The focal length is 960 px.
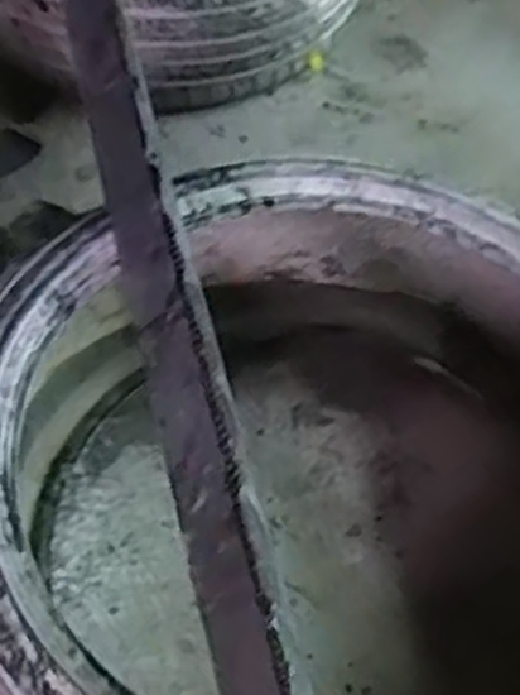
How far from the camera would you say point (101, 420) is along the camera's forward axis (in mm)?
1017

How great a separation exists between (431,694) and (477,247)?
0.553 meters

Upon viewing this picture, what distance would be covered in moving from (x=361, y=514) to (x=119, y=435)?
268 mm

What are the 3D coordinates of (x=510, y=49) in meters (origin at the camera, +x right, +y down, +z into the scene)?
(0.366, -0.434, 1.406)

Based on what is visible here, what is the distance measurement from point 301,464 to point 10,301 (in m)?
0.369

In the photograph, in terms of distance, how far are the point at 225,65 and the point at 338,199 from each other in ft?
1.397

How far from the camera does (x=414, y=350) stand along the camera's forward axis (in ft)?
3.575

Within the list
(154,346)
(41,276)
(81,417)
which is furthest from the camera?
(81,417)

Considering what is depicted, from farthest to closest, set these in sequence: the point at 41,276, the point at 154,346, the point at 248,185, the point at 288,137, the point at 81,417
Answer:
the point at 288,137 > the point at 81,417 > the point at 248,185 > the point at 41,276 > the point at 154,346

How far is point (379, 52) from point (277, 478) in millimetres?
705

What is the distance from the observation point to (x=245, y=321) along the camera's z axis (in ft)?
3.551

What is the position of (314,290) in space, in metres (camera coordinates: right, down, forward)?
(0.062, -0.065, 1.089)

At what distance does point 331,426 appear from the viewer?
103.7 centimetres

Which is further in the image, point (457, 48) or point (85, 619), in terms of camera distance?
point (457, 48)

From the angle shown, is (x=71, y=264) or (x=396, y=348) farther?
(x=396, y=348)

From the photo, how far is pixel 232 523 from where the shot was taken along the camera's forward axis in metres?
0.632

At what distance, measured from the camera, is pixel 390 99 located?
1351 millimetres

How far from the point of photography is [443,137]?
4.330ft

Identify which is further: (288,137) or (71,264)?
(288,137)

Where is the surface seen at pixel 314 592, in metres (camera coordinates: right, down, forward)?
(0.053, 0.237, 0.926)

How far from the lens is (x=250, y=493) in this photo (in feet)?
2.103

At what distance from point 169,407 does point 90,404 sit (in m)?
0.319

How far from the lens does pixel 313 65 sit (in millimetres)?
1333
